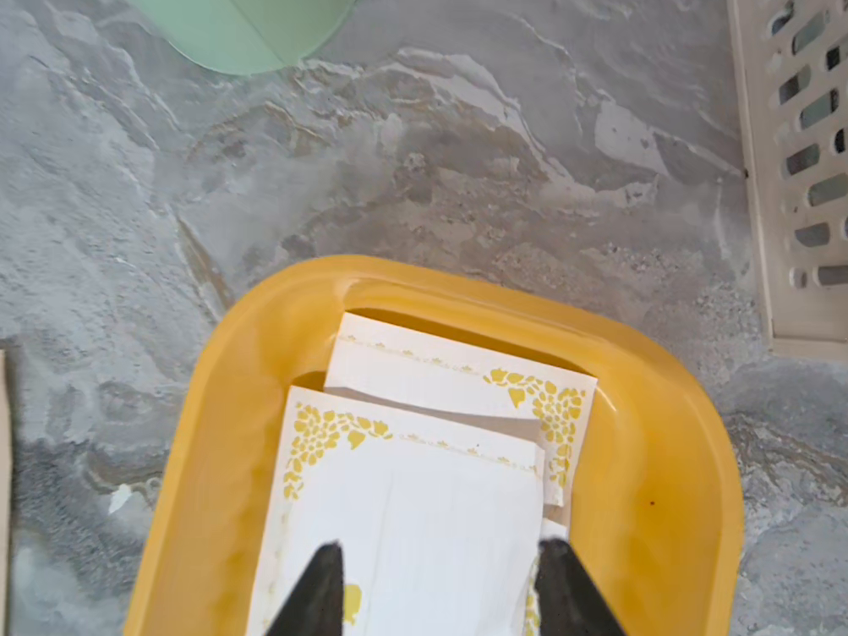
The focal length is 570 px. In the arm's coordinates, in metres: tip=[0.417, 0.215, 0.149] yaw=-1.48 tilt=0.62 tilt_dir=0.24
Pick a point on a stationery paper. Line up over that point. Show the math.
Stationery paper: at (404, 484)
Spot straight below the gripper: (484, 447)
Error right in the picture ≈ -0.031 m
Error up in the picture ≈ -0.013 m
Picture right, in the arm's axes = (cos(yaw), sin(yaw)) = (cos(-1.48), sin(-1.48)) = (0.091, -0.996)
Picture up, in the arm's axes = (-sin(yaw), cos(yaw)) = (0.996, 0.091)
Move = error right × picture right + error up × picture up = -0.031 × (0.091, -0.996) + (-0.013) × (0.996, 0.091) = (-0.016, 0.030) m
Target = tip + move = (0.417, 0.215) + (-0.016, 0.030) = (0.401, 0.245) m
Length of the move = √((-0.016)² + 0.030²) = 0.034 m
Lined up before the move (within 0.02 m)? 0.034 ≥ 0.02, so no
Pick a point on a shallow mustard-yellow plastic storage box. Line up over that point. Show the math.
Shallow mustard-yellow plastic storage box: at (658, 526)
Spot straight below the gripper: (484, 447)
Error right in the picture ≈ 0.059 m
Error up in the picture ≈ -0.020 m
Picture right, in the arm's axes = (cos(yaw), sin(yaw)) = (cos(-1.48), sin(-1.48)) = (0.091, -0.996)
Picture up, in the arm's axes = (-sin(yaw), cos(yaw)) = (0.996, 0.091)
Move = error right × picture right + error up × picture up = 0.059 × (0.091, -0.996) + (-0.020) × (0.996, 0.091) = (-0.015, -0.061) m
Target = tip + move = (0.417, 0.215) + (-0.015, -0.061) = (0.402, 0.154) m
Length of the move = √((-0.015)² + (-0.061)²) = 0.063 m
Lined up before the move (within 0.02 m)? 0.063 ≥ 0.02, so no
